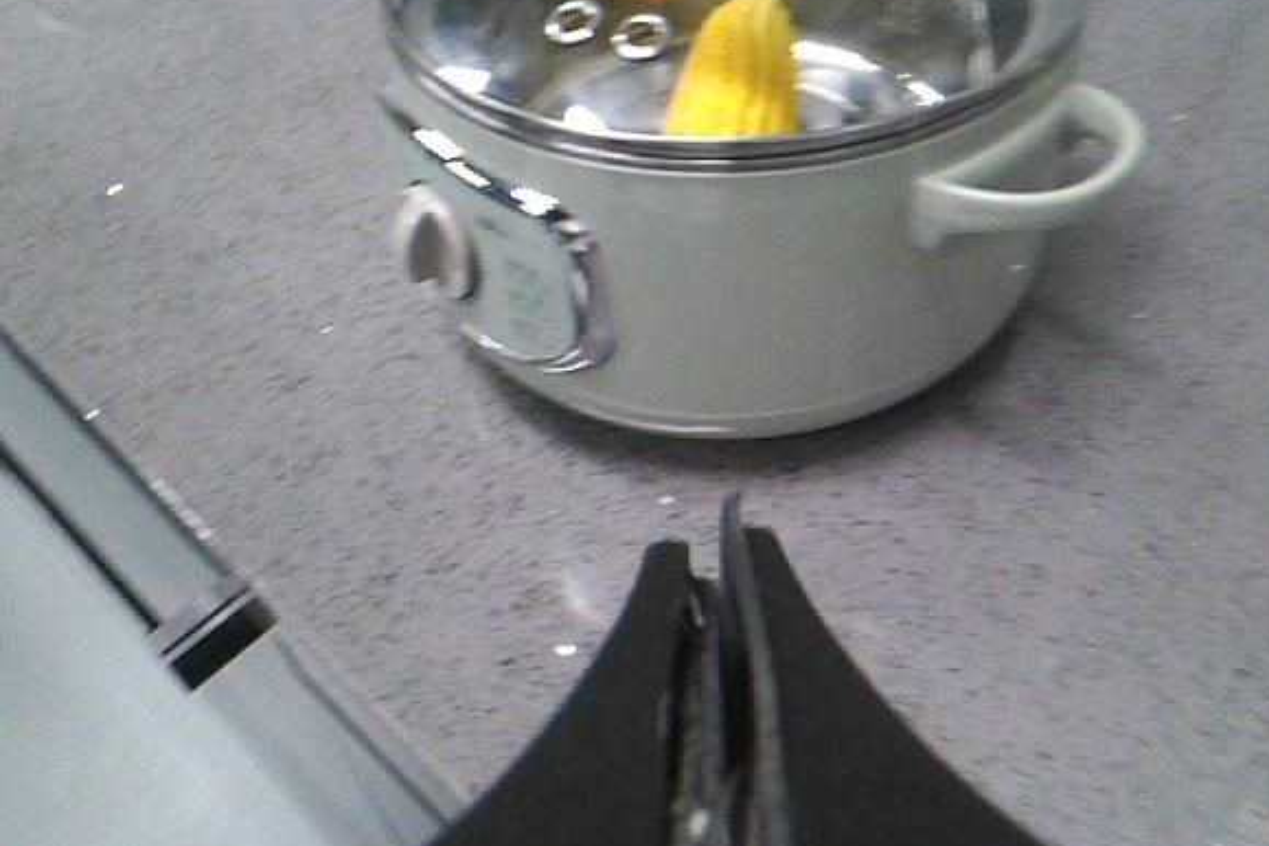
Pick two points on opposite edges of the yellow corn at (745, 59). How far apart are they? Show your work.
Physical size: about 4.2 cm
Opposite edges: (687, 59), (794, 59)
Size in the image = 794 - 687 = 107 px
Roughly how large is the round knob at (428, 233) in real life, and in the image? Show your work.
Physical size: about 3.8 cm
Opposite edges: (407, 191), (460, 297)
Size in the image = sqrt((460 - 407)^2 + (297 - 191)^2) = 119 px
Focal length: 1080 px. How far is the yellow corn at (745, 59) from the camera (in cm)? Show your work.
Depth = focal length * physical size / size in the image = 1080 * 4.2 / 107 = 42.4 cm
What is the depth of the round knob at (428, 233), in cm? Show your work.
Depth = focal length * physical size / size in the image = 1080 * 3.8 / 119 = 34.5 cm
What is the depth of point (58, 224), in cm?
50.9
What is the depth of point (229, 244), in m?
0.49
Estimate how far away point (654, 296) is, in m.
0.32
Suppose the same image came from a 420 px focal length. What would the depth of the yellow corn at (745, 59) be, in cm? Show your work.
Depth = focal length * physical size / size in the image = 420 * 4.2 / 107 = 16.5 cm
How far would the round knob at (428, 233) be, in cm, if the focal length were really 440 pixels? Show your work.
Depth = focal length * physical size / size in the image = 440 * 3.8 / 119 = 14.1 cm
